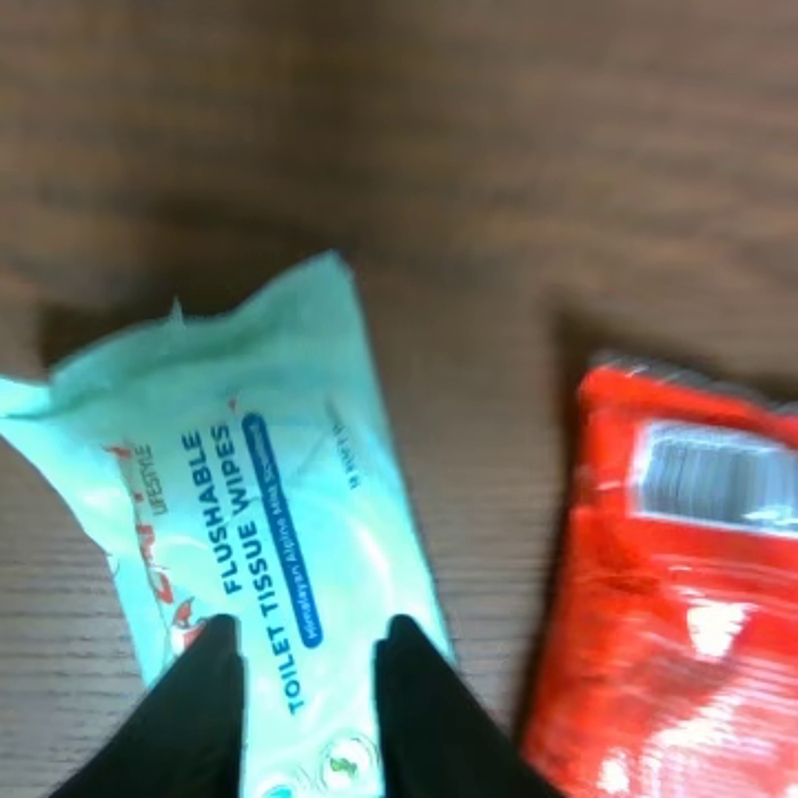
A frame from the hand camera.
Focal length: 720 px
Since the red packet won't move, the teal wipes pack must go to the right in the image to meet it.
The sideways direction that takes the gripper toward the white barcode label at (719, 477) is right.
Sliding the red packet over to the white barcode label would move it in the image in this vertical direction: up.
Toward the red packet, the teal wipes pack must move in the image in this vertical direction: down.
